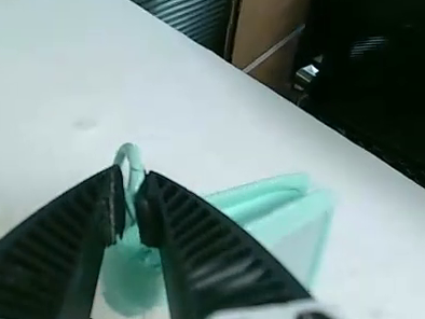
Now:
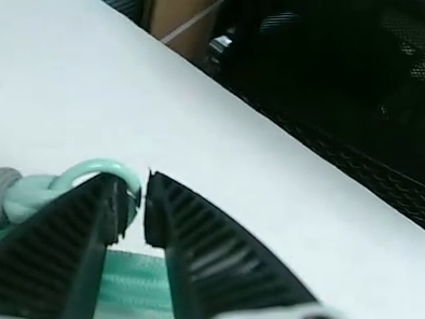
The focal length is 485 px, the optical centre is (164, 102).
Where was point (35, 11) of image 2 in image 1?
[124, 50]
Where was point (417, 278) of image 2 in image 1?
out of view
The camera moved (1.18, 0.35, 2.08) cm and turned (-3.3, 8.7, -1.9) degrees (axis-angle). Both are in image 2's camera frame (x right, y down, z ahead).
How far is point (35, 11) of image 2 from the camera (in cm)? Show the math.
In image 1: (124, 50)
Lens distortion: small
With the camera's turn undone = (124, 50) rotated by (3.3, -8.7, 1.9) degrees = (50, 17)
Parallax in x = 50 - 35 = 15 px
Pixels from centre = 50 - 164 = -114 px
Depth = (focal length * move right - pixels from centre * move ahead) / parallax = (485 * 1.18 - (-114) * 2.08) / 15 = (572.3 - (-237.12)) / 15 = 809.42 / 15 = 54.0 cm
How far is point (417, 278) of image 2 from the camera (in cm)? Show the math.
In image 1: out of view, so can't triangulate
Depth by eye: about 41.3 cm
